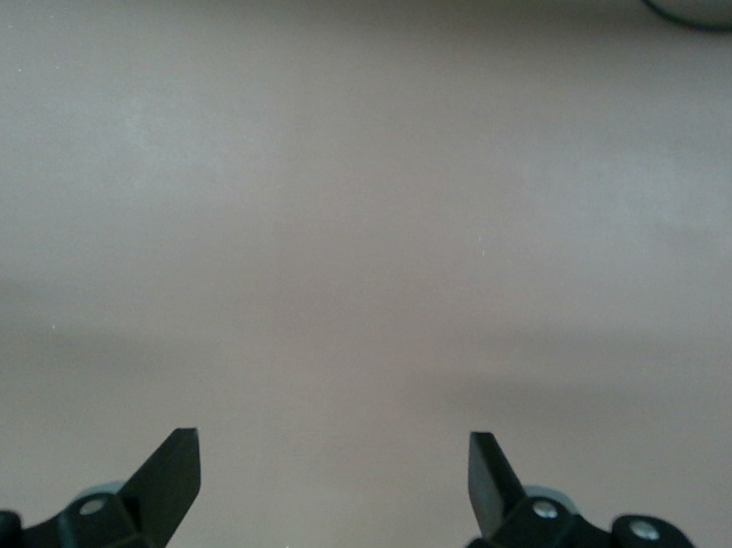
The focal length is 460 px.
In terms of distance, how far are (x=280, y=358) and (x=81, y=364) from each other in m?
0.260

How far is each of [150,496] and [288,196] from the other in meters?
0.477

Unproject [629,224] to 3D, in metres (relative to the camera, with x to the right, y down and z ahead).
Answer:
(0.327, -0.061, 0.565)

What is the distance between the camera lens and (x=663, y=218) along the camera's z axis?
563 millimetres

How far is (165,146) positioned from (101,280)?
18.9 cm

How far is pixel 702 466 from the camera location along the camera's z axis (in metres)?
0.601

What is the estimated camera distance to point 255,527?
24.42 inches

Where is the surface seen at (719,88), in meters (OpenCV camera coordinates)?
(0.423, -0.222, 0.543)

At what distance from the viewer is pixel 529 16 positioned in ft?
1.760

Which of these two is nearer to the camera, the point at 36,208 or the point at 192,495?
the point at 192,495

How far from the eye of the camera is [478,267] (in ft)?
1.883

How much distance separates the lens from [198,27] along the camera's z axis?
1.777 ft

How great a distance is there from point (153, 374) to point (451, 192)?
446mm

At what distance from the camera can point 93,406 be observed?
600mm

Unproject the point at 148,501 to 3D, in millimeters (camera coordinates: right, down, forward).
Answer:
(-55, 58, 116)

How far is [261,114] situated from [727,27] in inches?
22.03

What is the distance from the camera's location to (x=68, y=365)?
593 millimetres

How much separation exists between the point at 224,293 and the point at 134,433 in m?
0.228

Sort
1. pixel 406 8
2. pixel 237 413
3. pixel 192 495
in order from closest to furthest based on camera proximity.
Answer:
pixel 192 495, pixel 406 8, pixel 237 413

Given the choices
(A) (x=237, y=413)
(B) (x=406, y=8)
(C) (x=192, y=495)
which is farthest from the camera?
(A) (x=237, y=413)

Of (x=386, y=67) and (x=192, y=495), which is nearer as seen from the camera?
(x=192, y=495)

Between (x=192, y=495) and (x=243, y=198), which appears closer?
(x=192, y=495)

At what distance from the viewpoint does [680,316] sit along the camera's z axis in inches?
22.74
